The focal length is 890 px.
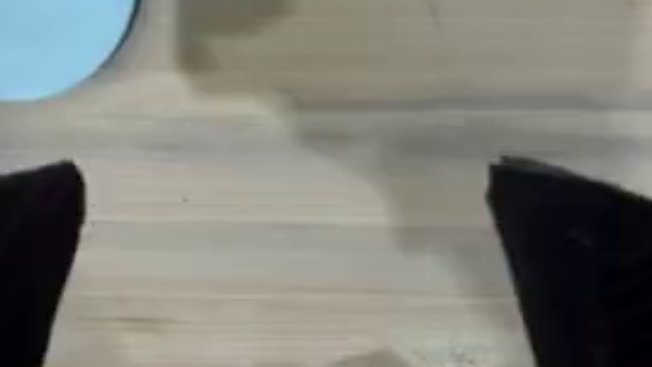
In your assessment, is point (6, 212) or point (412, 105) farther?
point (412, 105)

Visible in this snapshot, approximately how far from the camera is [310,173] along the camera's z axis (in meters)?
0.410

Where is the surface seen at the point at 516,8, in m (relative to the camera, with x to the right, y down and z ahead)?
(0.082, -0.076, 0.384)

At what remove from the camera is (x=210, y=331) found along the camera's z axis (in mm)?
440

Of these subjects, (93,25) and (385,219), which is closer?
(93,25)

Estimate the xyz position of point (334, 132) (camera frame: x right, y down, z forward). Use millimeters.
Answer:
(4, -23, 403)

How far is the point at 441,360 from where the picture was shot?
44.8 centimetres

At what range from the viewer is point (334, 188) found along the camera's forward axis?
0.413 metres

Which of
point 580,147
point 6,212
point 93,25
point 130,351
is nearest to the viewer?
point 6,212

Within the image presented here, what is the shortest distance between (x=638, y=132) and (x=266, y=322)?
0.195m

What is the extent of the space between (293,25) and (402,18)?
4.8cm

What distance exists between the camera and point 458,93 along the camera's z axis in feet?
1.305

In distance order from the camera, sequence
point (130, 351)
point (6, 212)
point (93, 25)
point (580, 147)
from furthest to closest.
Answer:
point (130, 351) > point (580, 147) > point (93, 25) > point (6, 212)

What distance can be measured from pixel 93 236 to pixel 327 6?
155mm

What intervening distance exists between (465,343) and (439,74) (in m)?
0.138

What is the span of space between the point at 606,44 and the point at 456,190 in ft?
0.303

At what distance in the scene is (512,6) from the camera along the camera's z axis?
0.384 m

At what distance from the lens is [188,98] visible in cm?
39.5

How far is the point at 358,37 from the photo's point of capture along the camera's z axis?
1.270ft

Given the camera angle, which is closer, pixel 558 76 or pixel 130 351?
pixel 558 76

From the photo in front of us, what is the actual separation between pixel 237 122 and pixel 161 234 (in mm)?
67

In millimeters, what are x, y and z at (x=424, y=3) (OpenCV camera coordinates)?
(42, -78, 382)

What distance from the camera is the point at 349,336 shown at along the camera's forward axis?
1.450 feet
